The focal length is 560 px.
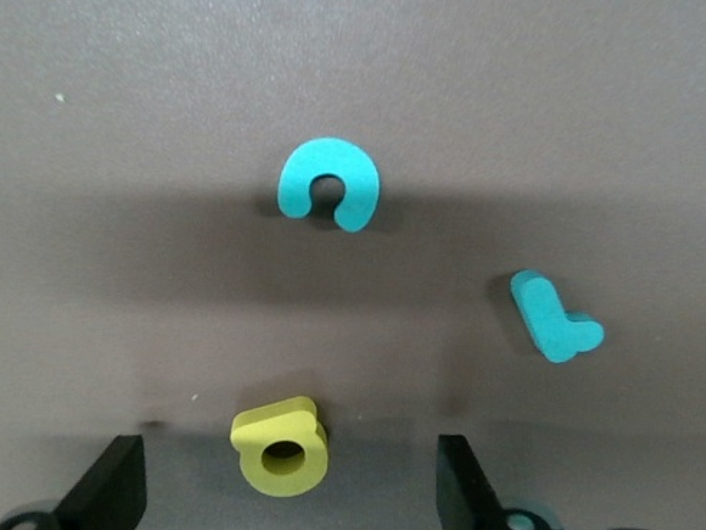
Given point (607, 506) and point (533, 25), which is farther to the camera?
point (607, 506)

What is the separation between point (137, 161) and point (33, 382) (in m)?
0.069

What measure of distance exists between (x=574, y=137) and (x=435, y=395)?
7.9 cm

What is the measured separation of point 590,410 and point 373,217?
0.280 feet

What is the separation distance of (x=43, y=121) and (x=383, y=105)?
85 mm

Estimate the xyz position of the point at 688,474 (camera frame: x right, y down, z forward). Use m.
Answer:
(0.100, 0.063, 0.173)

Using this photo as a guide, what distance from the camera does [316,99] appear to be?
0.137 metres

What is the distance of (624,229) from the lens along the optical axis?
0.499 feet

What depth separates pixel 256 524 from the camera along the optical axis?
0.546 ft

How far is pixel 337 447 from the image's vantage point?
0.162 metres

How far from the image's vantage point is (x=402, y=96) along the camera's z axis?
138 millimetres

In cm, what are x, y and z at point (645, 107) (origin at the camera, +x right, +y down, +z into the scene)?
(7.5, -4.1, 14.4)

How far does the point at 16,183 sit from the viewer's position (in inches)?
5.36

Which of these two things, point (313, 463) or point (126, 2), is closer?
point (126, 2)

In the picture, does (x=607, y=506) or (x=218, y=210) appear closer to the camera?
(x=218, y=210)

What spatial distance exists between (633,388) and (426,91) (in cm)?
10.4

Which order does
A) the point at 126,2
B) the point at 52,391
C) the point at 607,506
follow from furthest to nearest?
the point at 607,506 → the point at 52,391 → the point at 126,2

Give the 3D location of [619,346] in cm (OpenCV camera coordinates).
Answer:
(7.5, 2.3, 16.1)

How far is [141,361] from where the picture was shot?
151mm

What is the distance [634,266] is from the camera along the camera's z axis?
15.5 centimetres

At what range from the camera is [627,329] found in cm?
16.0

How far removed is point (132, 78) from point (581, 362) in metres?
0.143

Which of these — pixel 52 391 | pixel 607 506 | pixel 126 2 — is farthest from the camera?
pixel 607 506
